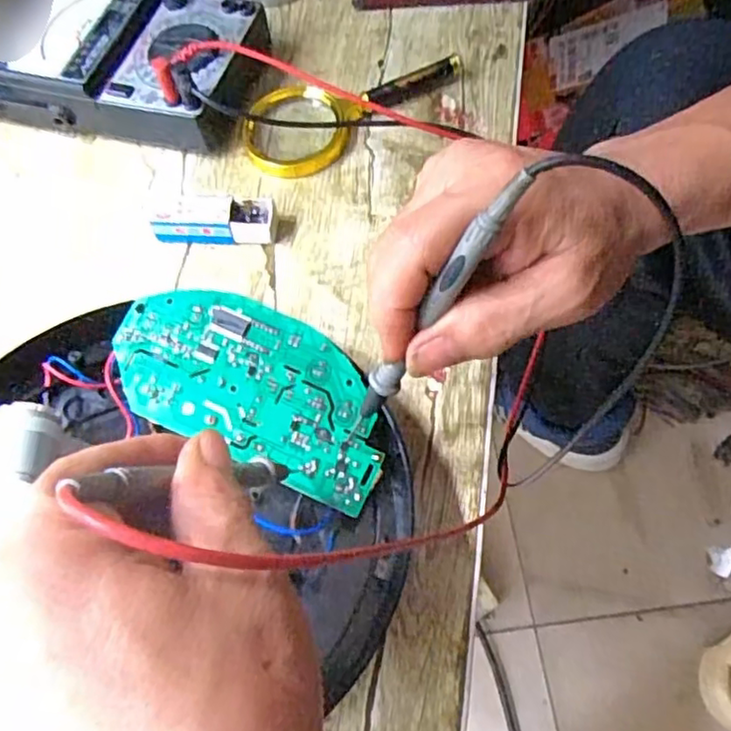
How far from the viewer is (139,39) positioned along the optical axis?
1.394ft

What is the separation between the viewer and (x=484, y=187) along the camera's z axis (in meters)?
0.226

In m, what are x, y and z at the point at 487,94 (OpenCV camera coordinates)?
(0.083, -0.183, 0.437)

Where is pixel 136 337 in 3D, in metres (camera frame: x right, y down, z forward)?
(-0.113, -0.014, 0.319)

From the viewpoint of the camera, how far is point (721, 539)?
75.8 cm

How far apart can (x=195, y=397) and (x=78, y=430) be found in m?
0.066

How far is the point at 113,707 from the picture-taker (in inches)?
4.90

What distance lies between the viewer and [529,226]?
233mm

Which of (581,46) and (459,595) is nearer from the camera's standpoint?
(459,595)

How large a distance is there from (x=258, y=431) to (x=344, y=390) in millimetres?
46

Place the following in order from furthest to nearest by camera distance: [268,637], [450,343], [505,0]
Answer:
[505,0] > [450,343] > [268,637]

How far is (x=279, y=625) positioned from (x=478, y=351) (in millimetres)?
132

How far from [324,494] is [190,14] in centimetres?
33.9

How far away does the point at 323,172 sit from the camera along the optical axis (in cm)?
41.5

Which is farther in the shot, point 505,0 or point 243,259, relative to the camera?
point 505,0

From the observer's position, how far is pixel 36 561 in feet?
0.462

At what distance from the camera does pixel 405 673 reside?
294 mm

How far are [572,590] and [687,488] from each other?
0.656ft

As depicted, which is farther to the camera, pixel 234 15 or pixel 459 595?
pixel 234 15

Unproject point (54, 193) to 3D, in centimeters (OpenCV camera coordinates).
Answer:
(-20.7, -11.4, 42.9)

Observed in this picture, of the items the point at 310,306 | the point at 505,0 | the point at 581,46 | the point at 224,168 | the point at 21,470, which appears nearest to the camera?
the point at 21,470

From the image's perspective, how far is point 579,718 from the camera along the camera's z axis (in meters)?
0.684

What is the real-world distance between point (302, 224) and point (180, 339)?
0.121 metres
